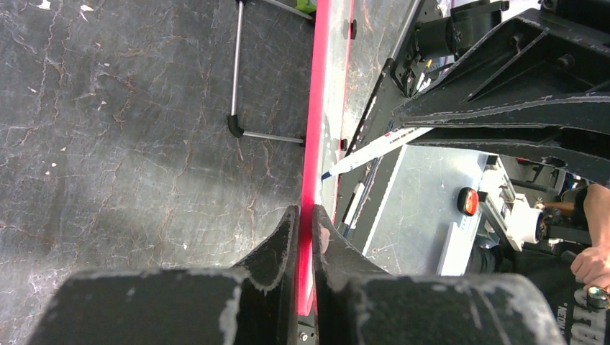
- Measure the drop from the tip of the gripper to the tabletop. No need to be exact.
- Roughly 0.20 meters
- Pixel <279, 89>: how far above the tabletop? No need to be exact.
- Roughly 0.00 meters
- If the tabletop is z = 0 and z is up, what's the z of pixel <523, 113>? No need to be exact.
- Roughly 0.27 meters
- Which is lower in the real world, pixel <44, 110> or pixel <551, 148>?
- Pixel <44, 110>
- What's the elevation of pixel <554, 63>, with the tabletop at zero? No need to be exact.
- Roughly 0.27 meters
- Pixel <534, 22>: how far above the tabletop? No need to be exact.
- Roughly 0.26 meters
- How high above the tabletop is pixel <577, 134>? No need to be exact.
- Roughly 0.28 meters
